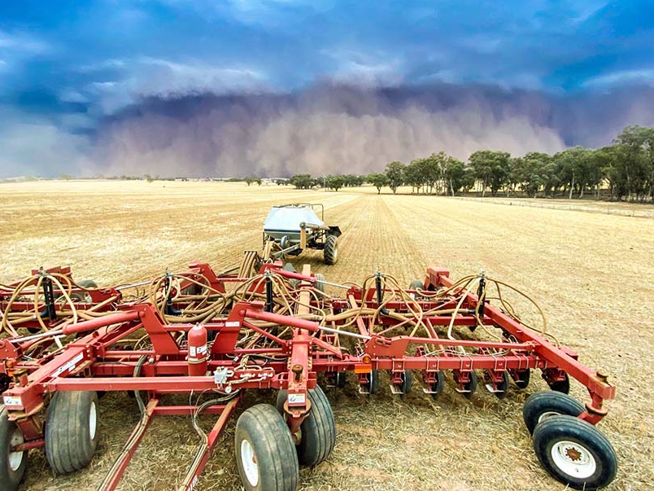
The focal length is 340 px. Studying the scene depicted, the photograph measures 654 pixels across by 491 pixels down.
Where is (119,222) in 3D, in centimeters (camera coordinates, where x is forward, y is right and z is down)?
(2140, -1291, -142)

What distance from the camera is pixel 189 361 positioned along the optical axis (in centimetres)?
289

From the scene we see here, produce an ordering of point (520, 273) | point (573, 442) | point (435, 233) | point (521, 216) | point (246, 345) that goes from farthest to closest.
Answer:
point (521, 216), point (435, 233), point (520, 273), point (246, 345), point (573, 442)

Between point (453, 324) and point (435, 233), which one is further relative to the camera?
point (435, 233)

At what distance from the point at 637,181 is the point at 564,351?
8001 centimetres

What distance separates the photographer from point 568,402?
3083 mm

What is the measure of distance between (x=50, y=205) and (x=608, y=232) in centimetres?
4384

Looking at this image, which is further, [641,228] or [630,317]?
[641,228]

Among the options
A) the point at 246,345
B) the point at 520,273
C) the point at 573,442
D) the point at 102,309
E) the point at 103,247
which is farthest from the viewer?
the point at 103,247

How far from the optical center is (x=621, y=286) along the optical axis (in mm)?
9033

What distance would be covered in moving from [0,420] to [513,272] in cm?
1137

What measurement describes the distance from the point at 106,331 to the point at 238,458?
1895 millimetres

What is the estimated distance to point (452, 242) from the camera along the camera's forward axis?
16.2 m

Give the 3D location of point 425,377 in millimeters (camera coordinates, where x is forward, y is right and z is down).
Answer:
(3576, 1031, 1372)

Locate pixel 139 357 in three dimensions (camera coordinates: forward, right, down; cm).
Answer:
(337, -182, 108)

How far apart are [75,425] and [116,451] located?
1.89ft

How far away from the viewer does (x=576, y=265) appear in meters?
11.4

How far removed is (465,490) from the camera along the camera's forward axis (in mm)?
2827

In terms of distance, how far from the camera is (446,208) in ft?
140

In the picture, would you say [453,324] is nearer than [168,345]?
No

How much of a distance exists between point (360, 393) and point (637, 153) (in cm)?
7685

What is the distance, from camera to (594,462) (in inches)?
110

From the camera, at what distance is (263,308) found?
3356 millimetres
